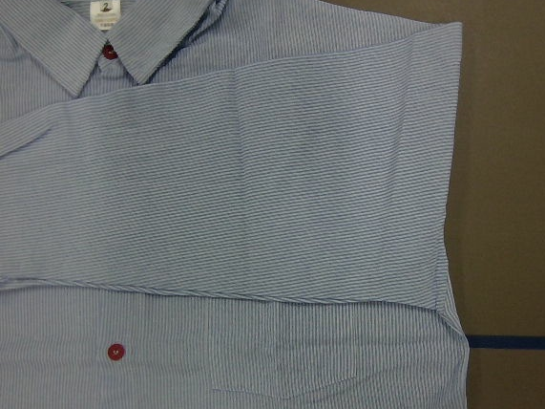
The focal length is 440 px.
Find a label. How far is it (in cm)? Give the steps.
Location: (105, 11)
Edge pixels: (90, 14), (119, 14)
Size in the image = 119 - 90 = 29 px
Actual size ≈ 2.5 cm
Depth = focal length * actual size / size in the image = 440 * 2.5 / 29 = 37.9 cm
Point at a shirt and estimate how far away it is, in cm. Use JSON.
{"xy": [223, 157], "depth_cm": 35.2}
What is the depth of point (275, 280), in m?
0.341
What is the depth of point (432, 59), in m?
0.347
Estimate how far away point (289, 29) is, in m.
0.356
